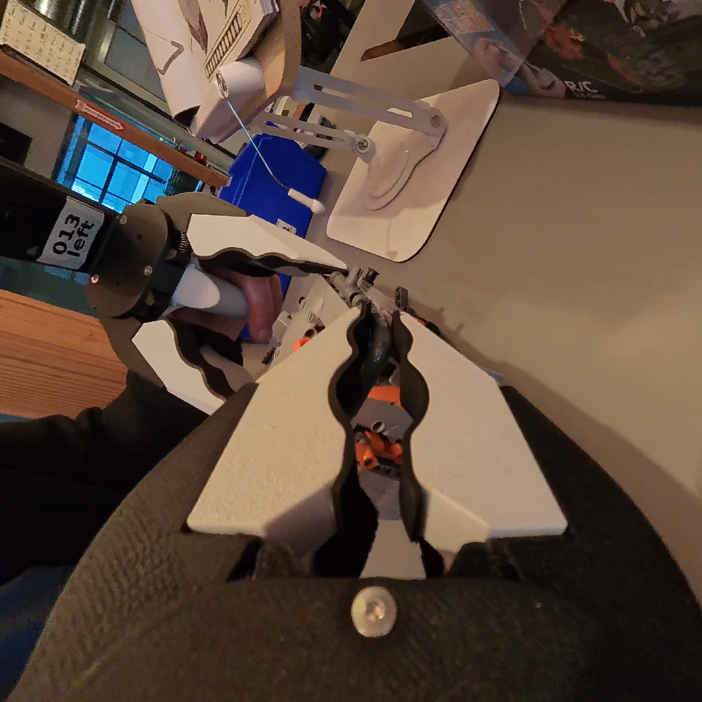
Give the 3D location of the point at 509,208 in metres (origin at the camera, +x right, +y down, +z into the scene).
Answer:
(0.110, -0.098, 0.253)

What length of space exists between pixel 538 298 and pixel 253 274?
0.603 feet

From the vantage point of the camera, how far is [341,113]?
621 millimetres

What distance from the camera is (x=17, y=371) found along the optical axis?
769 millimetres

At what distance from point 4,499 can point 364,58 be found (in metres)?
0.719

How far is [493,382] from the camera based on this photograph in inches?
3.68

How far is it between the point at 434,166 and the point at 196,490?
344mm

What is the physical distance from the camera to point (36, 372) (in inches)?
30.68

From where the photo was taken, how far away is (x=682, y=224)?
162mm

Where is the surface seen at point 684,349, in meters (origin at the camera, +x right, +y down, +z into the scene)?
(0.139, -0.001, 0.148)

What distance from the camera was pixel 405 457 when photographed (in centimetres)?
7.6

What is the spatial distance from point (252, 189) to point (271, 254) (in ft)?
1.183

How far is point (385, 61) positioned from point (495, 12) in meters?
0.401

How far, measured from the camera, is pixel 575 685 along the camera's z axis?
4.2 cm

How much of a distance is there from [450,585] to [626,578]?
0.090 feet

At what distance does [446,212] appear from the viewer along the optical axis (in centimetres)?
31.0

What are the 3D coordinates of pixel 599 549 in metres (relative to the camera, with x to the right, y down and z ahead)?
(0.040, 0.031, 0.058)

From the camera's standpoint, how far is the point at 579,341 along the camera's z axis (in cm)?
18.5
